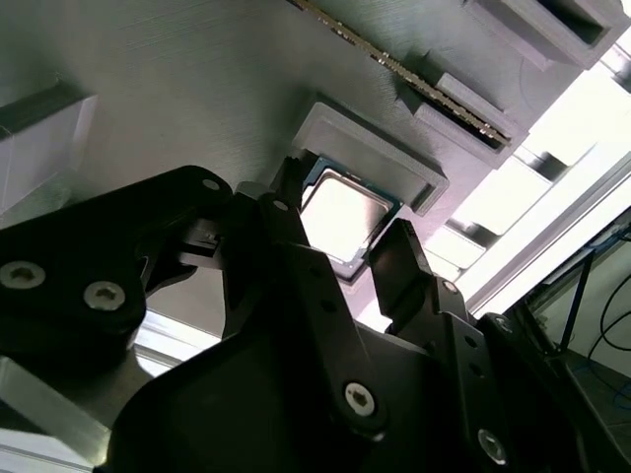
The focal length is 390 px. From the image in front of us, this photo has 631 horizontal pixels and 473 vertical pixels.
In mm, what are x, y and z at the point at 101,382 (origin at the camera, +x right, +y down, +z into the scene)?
(-34, 24, 62)

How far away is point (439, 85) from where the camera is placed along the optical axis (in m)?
0.113

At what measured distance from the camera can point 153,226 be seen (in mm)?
87

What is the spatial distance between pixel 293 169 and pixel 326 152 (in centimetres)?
1.4

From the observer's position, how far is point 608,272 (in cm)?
109.0

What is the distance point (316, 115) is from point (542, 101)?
81 mm

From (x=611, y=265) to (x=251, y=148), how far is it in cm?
126.4

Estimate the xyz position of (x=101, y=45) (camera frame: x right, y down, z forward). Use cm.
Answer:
(-7.2, -6.3, 13.0)

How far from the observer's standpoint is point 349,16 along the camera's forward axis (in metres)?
0.124

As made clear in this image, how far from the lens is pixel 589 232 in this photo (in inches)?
6.94

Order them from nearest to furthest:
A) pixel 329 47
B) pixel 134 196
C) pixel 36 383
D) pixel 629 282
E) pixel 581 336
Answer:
1. pixel 36 383
2. pixel 134 196
3. pixel 329 47
4. pixel 629 282
5. pixel 581 336

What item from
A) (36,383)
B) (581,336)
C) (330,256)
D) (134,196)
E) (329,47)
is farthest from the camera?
(581,336)

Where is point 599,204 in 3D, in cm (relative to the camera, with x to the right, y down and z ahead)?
(12.5, -1.3, 16.9)

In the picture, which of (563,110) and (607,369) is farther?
(607,369)

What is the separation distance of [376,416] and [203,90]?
0.395 ft

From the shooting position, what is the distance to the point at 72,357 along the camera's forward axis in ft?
0.204

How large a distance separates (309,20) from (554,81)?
87 millimetres

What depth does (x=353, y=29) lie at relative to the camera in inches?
4.94

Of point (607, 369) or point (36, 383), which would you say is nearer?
point (36, 383)

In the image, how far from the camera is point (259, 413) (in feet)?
0.205

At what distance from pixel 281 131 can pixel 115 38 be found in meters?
0.062

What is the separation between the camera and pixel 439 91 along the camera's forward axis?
114mm

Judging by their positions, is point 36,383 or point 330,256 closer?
point 36,383
